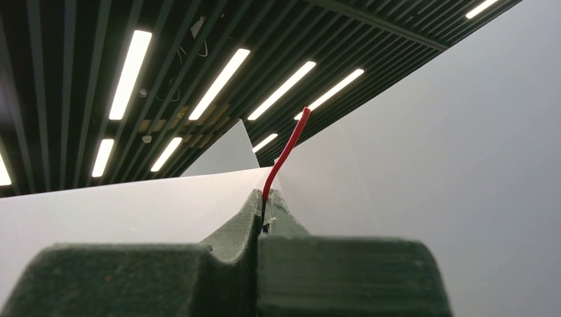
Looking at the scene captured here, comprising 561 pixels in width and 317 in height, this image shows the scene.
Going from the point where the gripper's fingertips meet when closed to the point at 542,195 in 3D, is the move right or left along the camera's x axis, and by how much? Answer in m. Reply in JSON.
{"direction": "right", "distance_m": 0.557}

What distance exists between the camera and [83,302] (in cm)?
2.9

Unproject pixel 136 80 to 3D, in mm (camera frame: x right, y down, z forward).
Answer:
(-1112, -622, 2194)

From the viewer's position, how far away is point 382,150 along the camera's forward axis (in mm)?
866

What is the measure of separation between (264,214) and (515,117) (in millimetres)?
740

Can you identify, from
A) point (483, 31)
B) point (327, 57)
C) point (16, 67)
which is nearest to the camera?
point (483, 31)

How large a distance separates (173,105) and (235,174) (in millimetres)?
1943

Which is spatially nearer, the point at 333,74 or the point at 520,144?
the point at 520,144

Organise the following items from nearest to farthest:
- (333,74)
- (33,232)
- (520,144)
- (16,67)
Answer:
(520,144), (33,232), (16,67), (333,74)

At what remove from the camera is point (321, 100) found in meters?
3.443

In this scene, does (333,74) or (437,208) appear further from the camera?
(333,74)

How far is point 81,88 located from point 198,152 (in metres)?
1.880

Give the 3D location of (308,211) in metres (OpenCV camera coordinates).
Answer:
(0.106, 0.193, 1.102)

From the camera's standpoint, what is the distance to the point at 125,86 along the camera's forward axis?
2.211 meters

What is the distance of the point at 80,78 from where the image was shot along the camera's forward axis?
6.853 ft

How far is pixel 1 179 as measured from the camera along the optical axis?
3.019 metres

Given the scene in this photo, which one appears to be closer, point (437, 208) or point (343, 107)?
point (437, 208)

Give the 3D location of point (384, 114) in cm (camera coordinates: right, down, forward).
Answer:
(30.9, -14.1, 85.9)

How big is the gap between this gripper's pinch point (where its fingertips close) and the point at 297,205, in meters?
1.012

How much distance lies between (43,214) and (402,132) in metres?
1.008

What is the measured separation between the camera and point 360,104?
3987 mm

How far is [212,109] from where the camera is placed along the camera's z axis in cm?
308.3

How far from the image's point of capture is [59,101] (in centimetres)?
222.0

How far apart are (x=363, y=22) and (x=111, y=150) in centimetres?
292.7

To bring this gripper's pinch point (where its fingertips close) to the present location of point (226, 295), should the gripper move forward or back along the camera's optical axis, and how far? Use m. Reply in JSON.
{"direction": "back", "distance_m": 0.097}

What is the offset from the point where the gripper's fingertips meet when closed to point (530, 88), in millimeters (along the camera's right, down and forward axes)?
(536, -173, 452)

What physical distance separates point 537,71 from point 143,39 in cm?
198.7
